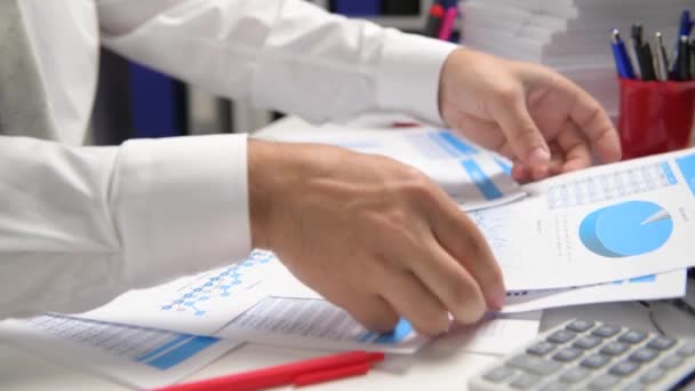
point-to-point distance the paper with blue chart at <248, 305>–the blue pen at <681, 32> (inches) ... 17.6
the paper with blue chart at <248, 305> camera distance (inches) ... 25.9
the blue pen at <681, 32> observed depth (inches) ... 35.1
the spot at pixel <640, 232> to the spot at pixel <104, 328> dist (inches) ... 12.7
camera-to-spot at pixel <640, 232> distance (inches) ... 26.5
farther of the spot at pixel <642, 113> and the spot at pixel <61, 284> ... spot at pixel <642, 113>
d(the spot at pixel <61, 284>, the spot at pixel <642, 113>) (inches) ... 19.5
